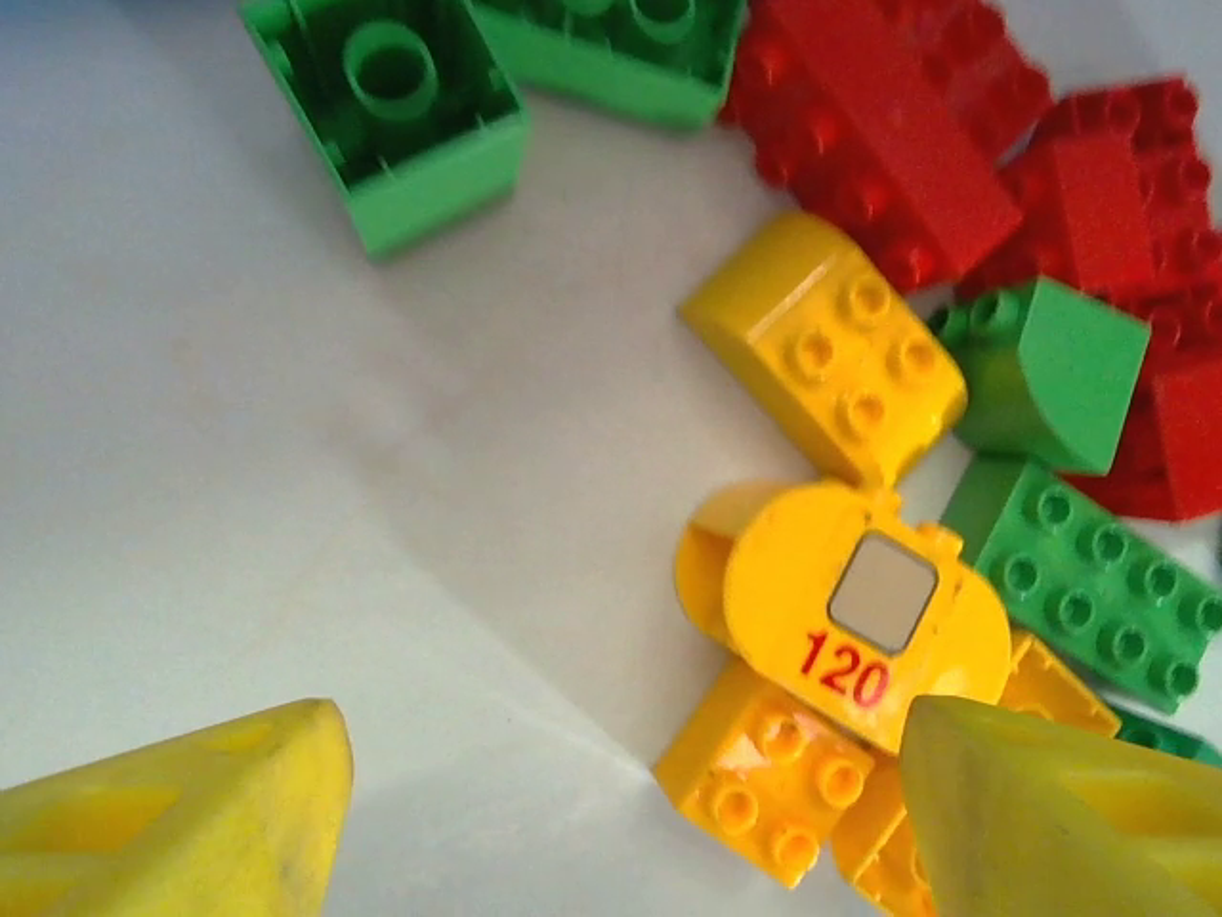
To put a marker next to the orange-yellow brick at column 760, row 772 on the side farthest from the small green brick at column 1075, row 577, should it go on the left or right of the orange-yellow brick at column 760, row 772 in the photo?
Left
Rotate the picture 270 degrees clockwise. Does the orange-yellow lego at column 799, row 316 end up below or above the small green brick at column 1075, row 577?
Below
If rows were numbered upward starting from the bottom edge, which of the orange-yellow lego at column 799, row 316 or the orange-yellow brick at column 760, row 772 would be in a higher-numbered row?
The orange-yellow lego
